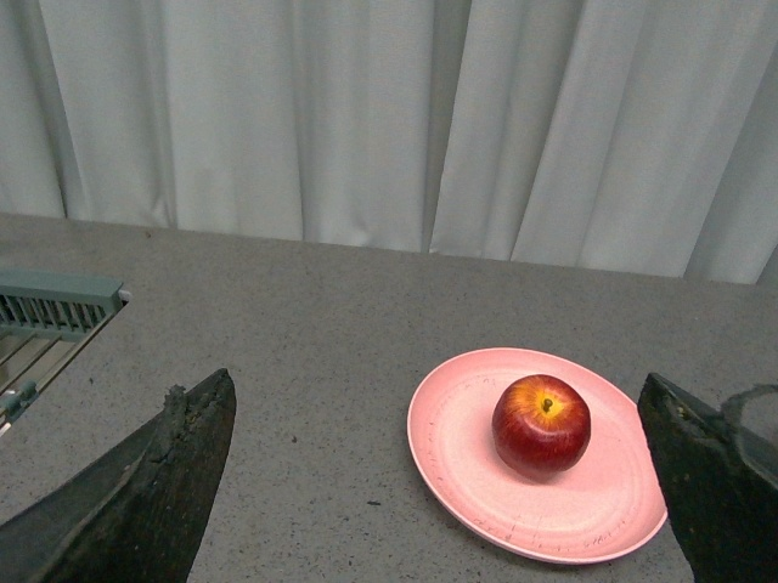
If I rotate the picture 90 degrees clockwise, is the gripper above or below the apple? Above
With 12 o'clock as straight ahead, which is closer to the direction of the apple for a viewer in front of the camera looking back at it: 9 o'clock or 3 o'clock? 9 o'clock
